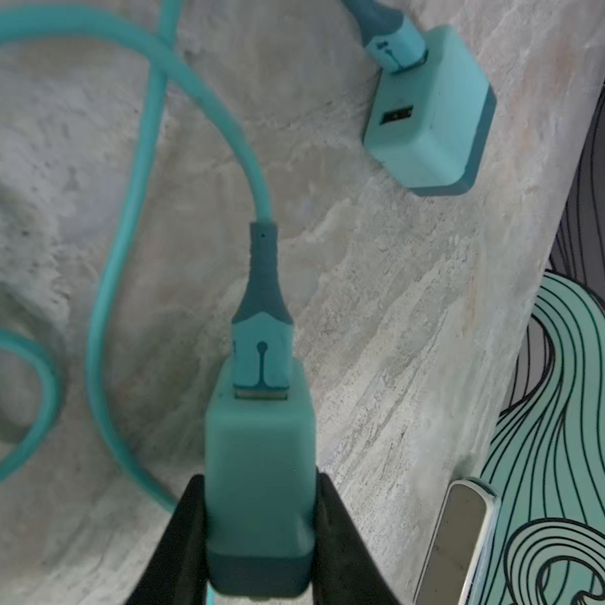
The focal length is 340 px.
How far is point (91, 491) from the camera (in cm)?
9.1
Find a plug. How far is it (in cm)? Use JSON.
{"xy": [433, 108], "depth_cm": 11.4}
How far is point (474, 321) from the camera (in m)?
0.238
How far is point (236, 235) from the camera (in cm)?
10.5
